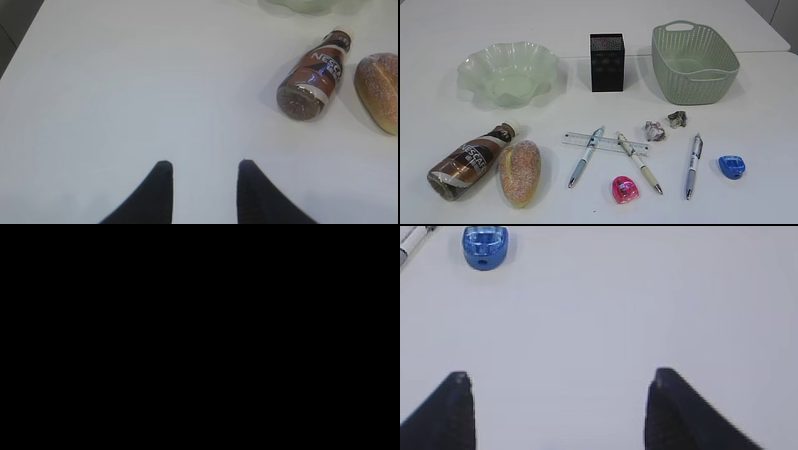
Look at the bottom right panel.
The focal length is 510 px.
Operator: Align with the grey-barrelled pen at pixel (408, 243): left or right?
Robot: Left, judging by the image.
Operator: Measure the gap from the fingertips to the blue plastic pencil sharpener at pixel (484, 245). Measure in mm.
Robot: The fingertips are 307 millimeters from the blue plastic pencil sharpener at pixel (484, 245).
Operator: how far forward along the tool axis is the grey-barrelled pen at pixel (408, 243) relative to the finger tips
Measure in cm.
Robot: Around 30.7 centimeters forward.
